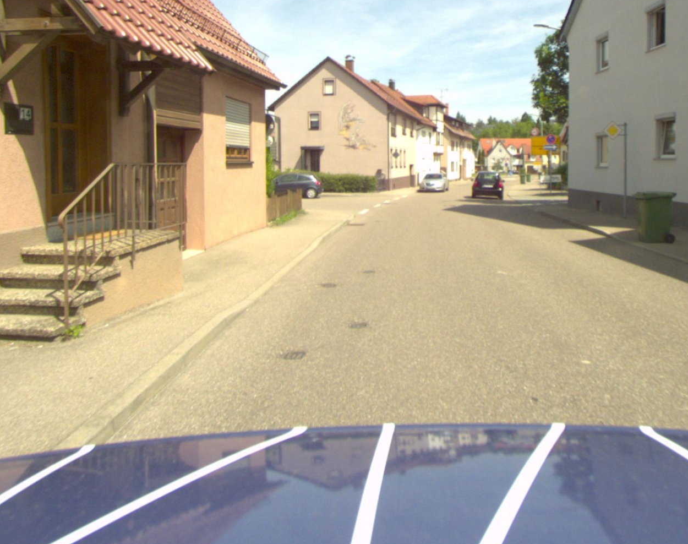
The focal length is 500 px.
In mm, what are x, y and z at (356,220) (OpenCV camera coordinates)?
(472, -1762, 16748)

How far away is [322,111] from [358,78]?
363 cm

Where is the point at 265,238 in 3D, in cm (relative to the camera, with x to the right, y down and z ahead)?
(-175, -83, 1173)

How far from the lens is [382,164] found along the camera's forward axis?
34.0 metres

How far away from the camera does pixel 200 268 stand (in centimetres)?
864

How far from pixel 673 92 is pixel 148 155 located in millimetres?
12179

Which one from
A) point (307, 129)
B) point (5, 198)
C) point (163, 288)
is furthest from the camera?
point (307, 129)

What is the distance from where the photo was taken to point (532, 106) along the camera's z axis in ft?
72.5

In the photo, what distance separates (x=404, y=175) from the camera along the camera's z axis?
40.8 m

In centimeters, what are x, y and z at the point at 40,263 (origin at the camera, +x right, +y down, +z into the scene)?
(-302, -13, 542)

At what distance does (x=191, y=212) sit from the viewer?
9221 mm

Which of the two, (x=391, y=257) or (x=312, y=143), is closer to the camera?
(x=391, y=257)

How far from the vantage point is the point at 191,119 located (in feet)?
27.8

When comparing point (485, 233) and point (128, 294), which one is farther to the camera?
point (485, 233)

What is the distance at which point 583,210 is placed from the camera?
56.4 ft

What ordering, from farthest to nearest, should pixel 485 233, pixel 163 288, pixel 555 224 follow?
pixel 555 224 > pixel 485 233 > pixel 163 288

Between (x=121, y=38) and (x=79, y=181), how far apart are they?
2.21 metres

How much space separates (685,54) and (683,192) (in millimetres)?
3382

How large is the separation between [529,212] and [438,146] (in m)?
36.6

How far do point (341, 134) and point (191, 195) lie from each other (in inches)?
1085

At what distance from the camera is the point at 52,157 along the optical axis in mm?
5907

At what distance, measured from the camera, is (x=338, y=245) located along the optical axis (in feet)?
37.1
